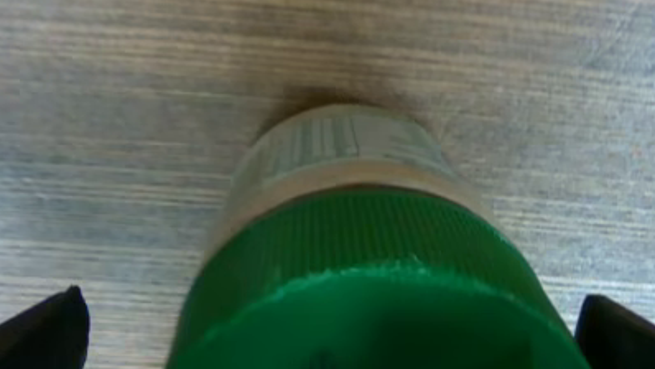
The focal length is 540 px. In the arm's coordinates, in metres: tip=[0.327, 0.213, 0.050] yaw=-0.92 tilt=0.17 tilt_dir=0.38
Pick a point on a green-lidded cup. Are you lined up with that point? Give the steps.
Green-lidded cup: at (371, 313)
Going straight down, the gripper lands at: (321, 189)
Gap right in the picture: about 0.004 m
Gap up in the picture: about 0.018 m (as if seen from straight overhead; perspective puts the point's pixel below the landing spot)
Picture right, in the arm's axes = (cos(yaw), sin(yaw)) = (cos(-0.92), sin(-0.92)) = (0.606, -0.796)
Picture up, in the arm's axes = (-sin(yaw), cos(yaw)) = (0.796, 0.606)
Move = gap right * picture right + gap up * picture up = 0.004 * (0.606, -0.796) + 0.018 * (0.796, 0.606) = (0.017, 0.008) m
Target = tip + move = (0.327, 0.213) + (0.017, 0.008) = (0.344, 0.221) m
Length of the move = sqrt(0.017^2 + 0.008^2) = 0.019 m
Lined up (within 0.02 m)? 0.019 < 0.02, so yes
